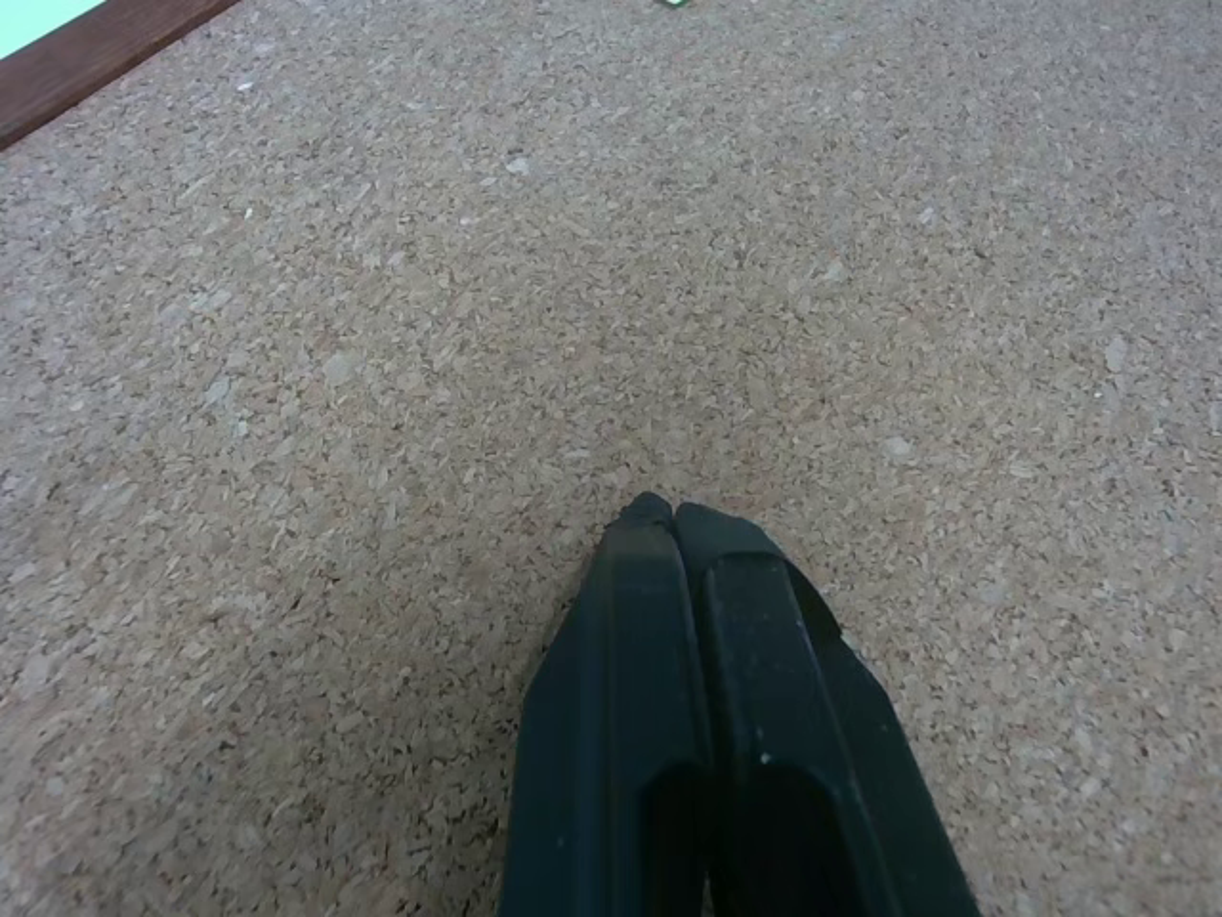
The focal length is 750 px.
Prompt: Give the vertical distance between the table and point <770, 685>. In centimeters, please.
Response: 3.5 centimeters

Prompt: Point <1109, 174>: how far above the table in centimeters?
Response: 0.0 centimeters

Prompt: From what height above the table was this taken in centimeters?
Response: 9.9 centimeters

